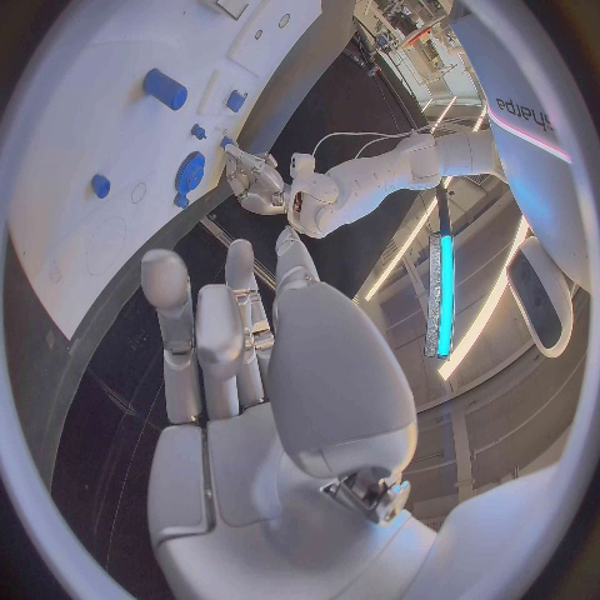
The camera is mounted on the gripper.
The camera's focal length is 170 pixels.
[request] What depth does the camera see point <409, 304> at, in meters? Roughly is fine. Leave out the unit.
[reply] 2.64
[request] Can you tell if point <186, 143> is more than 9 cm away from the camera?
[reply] yes
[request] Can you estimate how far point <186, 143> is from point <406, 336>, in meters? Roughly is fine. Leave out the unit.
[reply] 3.44
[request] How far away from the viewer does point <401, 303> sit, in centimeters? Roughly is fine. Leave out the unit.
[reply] 271
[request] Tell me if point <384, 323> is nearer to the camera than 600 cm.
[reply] yes
